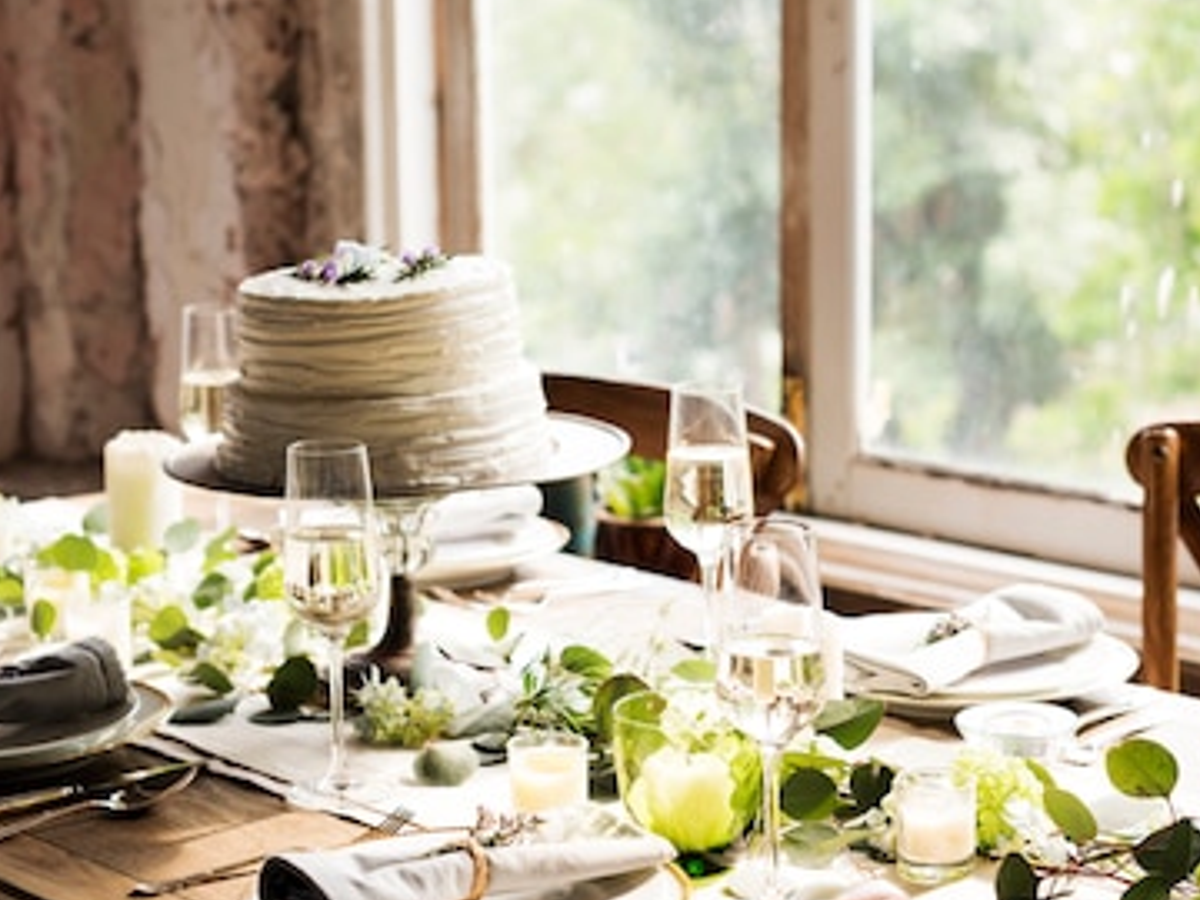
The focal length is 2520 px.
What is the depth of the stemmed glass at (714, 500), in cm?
188.8
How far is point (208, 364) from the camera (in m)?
2.357
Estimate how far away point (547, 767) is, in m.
1.600
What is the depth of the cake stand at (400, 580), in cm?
192.0
